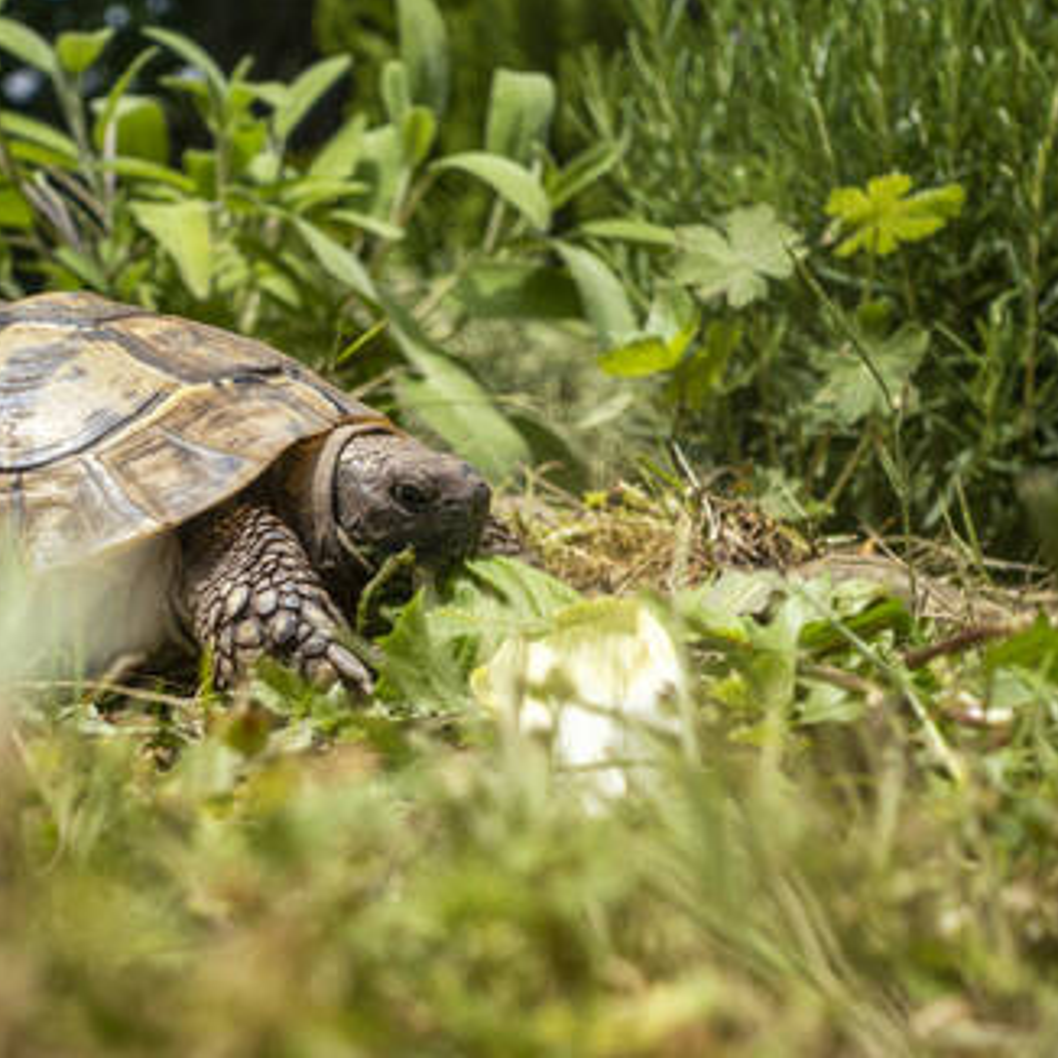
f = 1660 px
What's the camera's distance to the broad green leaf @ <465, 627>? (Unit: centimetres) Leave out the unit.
41.8
